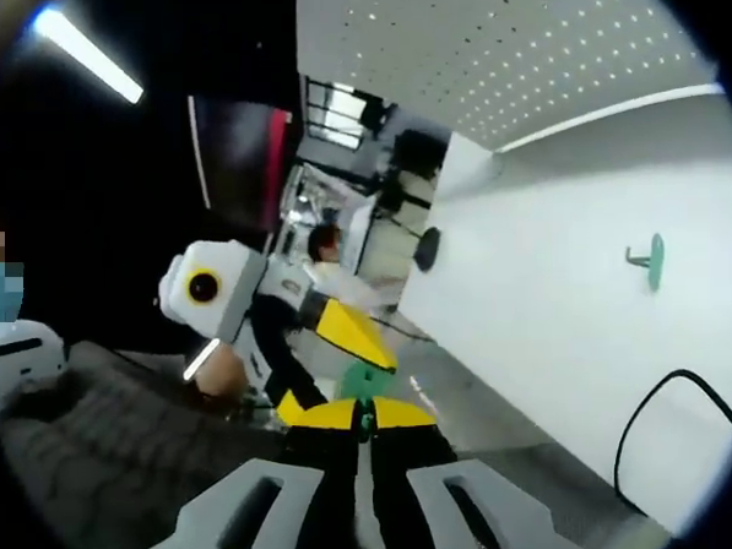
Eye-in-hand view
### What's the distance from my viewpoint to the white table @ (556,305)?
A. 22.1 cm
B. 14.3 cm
A

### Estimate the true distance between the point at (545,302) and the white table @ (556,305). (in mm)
18 mm.

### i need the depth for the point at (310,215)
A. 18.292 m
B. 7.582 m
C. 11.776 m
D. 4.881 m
D

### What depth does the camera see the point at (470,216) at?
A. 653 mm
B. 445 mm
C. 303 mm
B

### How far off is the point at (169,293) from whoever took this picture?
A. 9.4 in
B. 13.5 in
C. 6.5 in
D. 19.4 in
C

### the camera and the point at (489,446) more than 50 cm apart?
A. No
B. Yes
A

